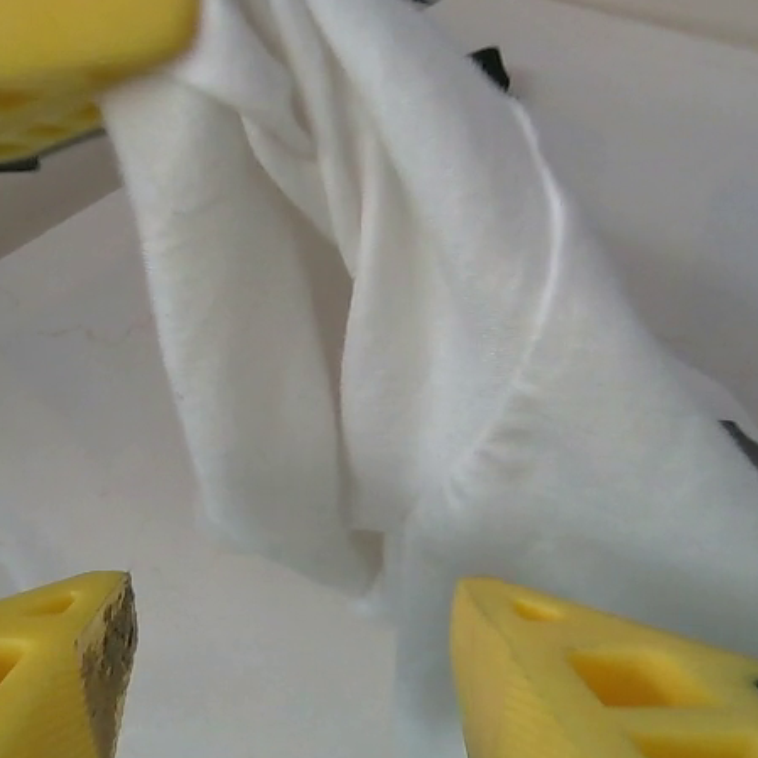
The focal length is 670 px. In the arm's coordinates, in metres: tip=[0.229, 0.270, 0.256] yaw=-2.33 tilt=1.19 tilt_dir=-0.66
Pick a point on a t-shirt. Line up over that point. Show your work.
T-shirt: at (422, 301)
Where the gripper would land: below the picture
Offset right in the picture ≈ 0.026 m
Offset up in the picture ≈ 0.047 m
Picture right, in the arm's axes = (cos(yaw), sin(yaw)) = (cos(-2.33), sin(-2.33)) = (-0.688, -0.725)
Picture up, in the arm's axes = (-sin(yaw), cos(yaw)) = (0.725, -0.688)
Move = offset right * picture right + offset up * picture up = 0.026 * (-0.688, -0.725) + 0.047 * (0.725, -0.688) = (0.016, -0.051) m
New position = tip + move = (0.229, 0.270) + (0.016, -0.051) = (0.245, 0.219) m
Distance to move = sqrt(0.016^2 + (-0.051)^2) = 0.053 m
Lined up before moving (within 0.02 m)? 0.053 >= 0.02, so no
